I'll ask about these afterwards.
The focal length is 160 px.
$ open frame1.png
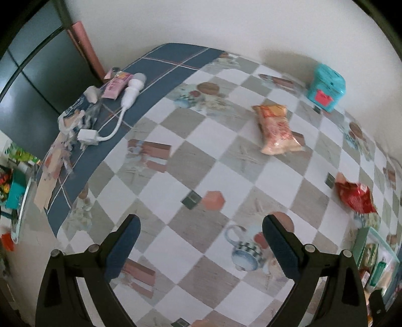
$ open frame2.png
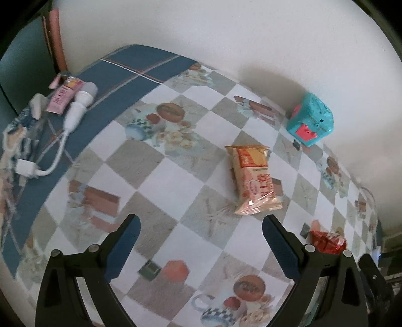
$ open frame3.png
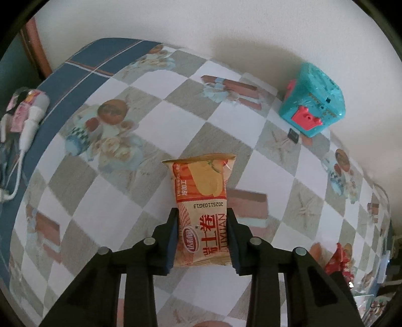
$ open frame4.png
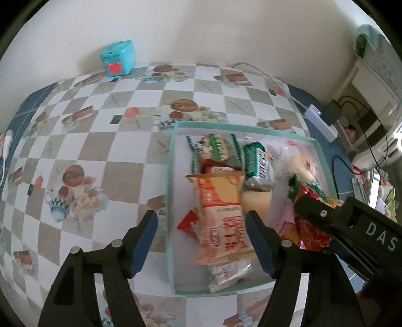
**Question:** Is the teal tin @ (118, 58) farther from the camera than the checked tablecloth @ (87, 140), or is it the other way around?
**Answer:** It's the teal tin.

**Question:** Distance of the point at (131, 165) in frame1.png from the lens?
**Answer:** I'd say 0.252 m.

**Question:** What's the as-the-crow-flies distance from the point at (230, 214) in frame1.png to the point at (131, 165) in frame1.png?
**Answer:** My estimate is 0.184 m.

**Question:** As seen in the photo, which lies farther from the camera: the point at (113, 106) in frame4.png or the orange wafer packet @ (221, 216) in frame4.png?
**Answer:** It would be the point at (113, 106) in frame4.png.

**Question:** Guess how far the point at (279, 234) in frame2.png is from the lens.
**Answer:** Its depth is about 0.079 m.

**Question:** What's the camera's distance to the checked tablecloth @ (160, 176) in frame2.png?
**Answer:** Approximately 0.200 m.

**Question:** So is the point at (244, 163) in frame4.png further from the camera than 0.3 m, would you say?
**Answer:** no

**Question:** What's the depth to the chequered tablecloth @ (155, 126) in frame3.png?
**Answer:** Roughly 0.171 m from the viewpoint.

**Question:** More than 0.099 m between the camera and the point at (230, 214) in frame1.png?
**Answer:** yes

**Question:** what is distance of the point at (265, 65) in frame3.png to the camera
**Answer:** I'd say 0.203 m.

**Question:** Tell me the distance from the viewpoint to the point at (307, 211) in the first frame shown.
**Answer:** I'd say 0.193 m.

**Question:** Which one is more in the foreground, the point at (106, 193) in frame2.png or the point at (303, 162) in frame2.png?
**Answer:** The point at (106, 193) in frame2.png, by the look of it.

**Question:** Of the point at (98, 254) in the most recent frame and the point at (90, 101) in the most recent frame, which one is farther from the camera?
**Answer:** The point at (90, 101) in the most recent frame sits farther back.

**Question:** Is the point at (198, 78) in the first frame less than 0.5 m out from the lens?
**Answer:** yes

